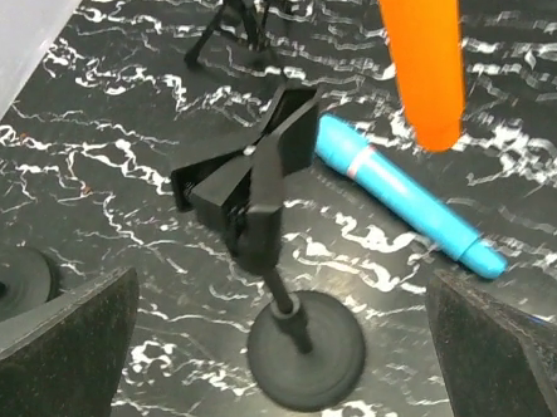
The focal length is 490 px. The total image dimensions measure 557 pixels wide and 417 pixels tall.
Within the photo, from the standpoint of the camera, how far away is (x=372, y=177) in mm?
490

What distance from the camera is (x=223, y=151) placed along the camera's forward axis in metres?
0.19

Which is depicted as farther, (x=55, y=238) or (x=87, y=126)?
(x=87, y=126)

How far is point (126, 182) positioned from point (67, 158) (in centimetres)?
9.0

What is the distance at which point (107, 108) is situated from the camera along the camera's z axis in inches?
24.70

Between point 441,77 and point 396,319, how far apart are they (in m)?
0.28

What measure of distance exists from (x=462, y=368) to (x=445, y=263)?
37.1 cm

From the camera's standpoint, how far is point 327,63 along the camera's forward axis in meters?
0.61

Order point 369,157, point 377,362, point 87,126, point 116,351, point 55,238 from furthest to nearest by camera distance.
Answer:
point 87,126 > point 55,238 > point 369,157 > point 377,362 > point 116,351

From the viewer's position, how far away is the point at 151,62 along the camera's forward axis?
0.65 meters

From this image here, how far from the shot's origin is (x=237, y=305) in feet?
1.58

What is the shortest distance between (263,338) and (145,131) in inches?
11.66

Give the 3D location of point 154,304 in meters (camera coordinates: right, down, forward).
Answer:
(-0.125, 0.097, 0.496)

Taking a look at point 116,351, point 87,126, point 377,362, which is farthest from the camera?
point 87,126

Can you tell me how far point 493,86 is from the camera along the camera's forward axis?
0.56 m

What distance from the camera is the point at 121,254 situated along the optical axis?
52.7 cm

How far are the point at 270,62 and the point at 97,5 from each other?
0.964 ft

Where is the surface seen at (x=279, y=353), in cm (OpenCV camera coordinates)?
(0.1, 13.4, 45.2)

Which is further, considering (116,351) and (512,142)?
(512,142)

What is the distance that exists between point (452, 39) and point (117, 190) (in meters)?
0.43

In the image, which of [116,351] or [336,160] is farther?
[336,160]

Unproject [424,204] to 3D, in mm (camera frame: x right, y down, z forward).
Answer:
(140, -4, 470)

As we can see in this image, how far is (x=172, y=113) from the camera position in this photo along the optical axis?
1.994 ft
